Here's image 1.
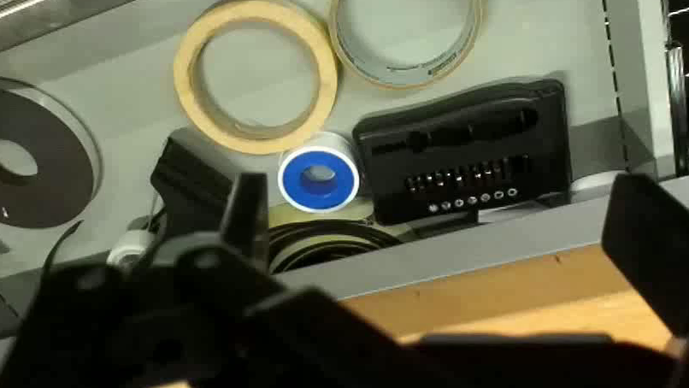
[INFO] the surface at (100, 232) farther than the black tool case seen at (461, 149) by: 70 millimeters
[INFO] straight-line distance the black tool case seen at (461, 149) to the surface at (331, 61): 99 millimeters
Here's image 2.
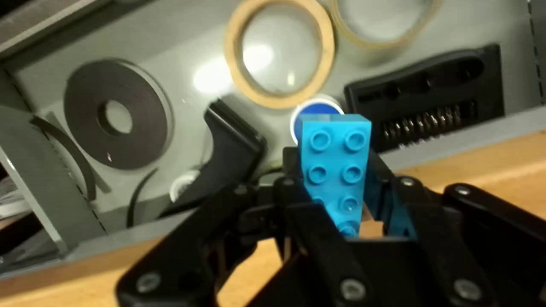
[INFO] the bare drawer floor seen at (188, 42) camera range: 312 millimeters
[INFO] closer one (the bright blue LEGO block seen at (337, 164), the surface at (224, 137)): the bright blue LEGO block seen at (337, 164)
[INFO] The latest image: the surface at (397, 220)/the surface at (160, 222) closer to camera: the surface at (397, 220)
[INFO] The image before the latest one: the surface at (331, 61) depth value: 369 millimeters
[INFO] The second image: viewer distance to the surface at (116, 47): 324 millimeters
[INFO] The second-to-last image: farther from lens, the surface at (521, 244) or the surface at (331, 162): the surface at (331, 162)
